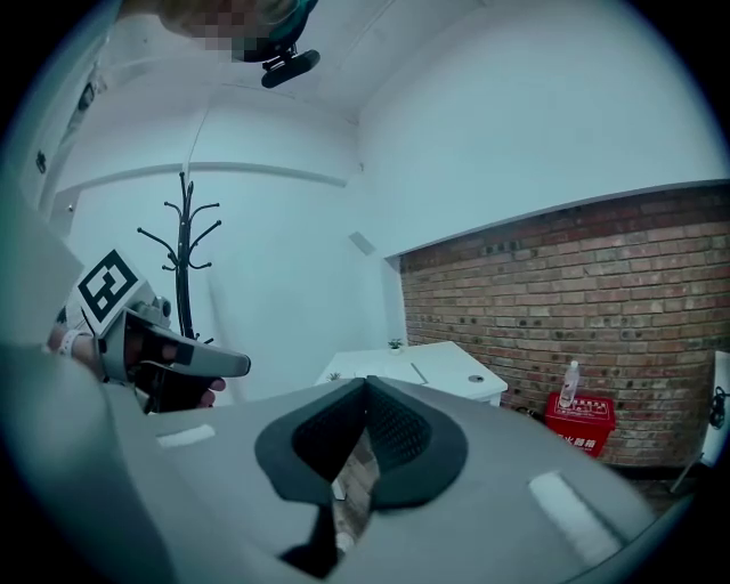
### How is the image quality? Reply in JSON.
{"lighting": "adequate, with a cool bluish tint", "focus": "slightly soft", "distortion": "strong fisheye", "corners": "dark"}

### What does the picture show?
It shows a fisheye view past a gripper's black fingertips into a white-walled room with a coat stand, a white table and a brick wall section.

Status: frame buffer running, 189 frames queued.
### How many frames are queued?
There are 189 frames queued.

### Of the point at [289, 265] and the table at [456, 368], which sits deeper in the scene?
The point at [289, 265]

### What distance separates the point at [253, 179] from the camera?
100.2 cm

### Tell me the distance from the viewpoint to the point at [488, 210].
69.5 cm

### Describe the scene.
A wide-angle view looks over a grey gripper with black textured fingertips into a room with white walls and a brick section. A dark coat stand is on the left, near a hand holding another device with a black-and-white square marker. Further back are a white table with a small plant and a red box with a clear bottle on top.

